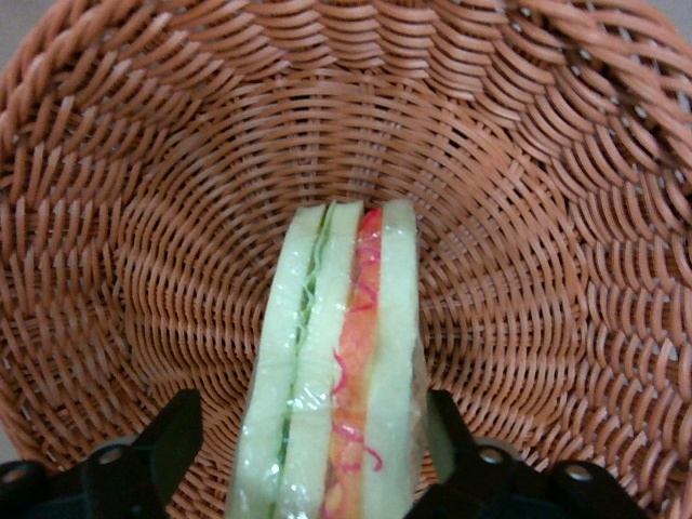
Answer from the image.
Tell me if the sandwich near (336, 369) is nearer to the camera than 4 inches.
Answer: no
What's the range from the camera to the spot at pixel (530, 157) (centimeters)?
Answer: roughly 16.0 centimeters
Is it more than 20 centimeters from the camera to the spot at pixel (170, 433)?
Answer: no
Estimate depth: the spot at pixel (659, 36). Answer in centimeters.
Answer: roughly 10.8 centimeters
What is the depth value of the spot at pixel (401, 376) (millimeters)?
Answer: roughly 124 millimeters
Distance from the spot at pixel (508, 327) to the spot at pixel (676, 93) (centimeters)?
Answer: roughly 10.1 centimeters
